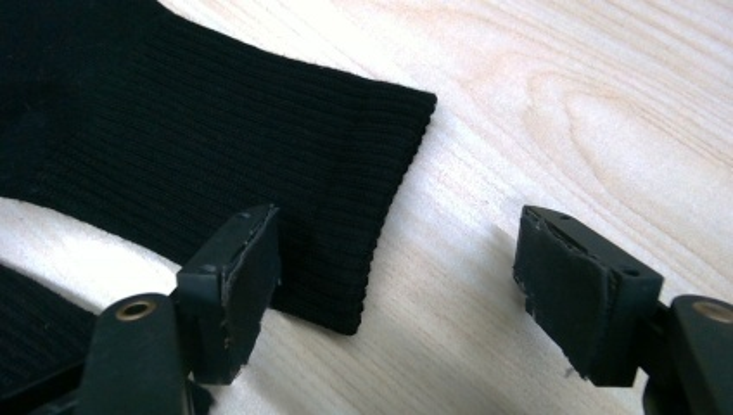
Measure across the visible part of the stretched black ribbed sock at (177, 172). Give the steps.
Actual size ≈ 7.4 cm
Edges: (151, 248), (224, 37)
Apparent size = sqrt((224 - 151)^2 + (248 - 37)^2) = 223 px
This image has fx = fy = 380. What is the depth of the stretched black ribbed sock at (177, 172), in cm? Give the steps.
Distance = focal length * actual size / apparent size = 380 * 7.4 / 223 = 12.6 cm
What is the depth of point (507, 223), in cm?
11.1
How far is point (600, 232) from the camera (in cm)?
10.9
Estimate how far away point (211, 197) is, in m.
0.11
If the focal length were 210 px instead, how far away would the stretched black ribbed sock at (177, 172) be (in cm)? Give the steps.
Distance = focal length * actual size / apparent size = 210 * 7.4 / 223 = 7.0 cm
